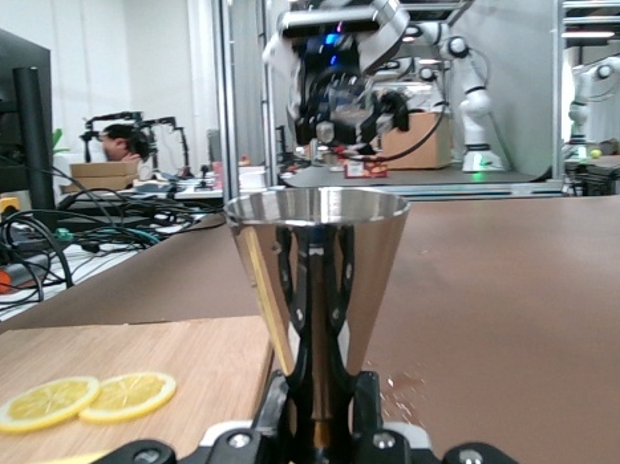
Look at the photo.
The range from the camera to the steel jigger at (317,280) is 116 millimeters.
Taking depth into account, the spot at pixel (51,281) and the steel jigger at (317,280) are 705 millimeters apart.
The spot at pixel (240,342) has a depth from the camera of 423 millimeters.
Of the spot at pixel (483,126) and the spot at pixel (84,198), the one farther from the camera is the spot at pixel (483,126).
The distance from the camera to the spot at pixel (31,393) comes out to 353 millimeters.
Of the spot at pixel (51,281) and the spot at pixel (489,463), nearest the camera position is the spot at pixel (489,463).
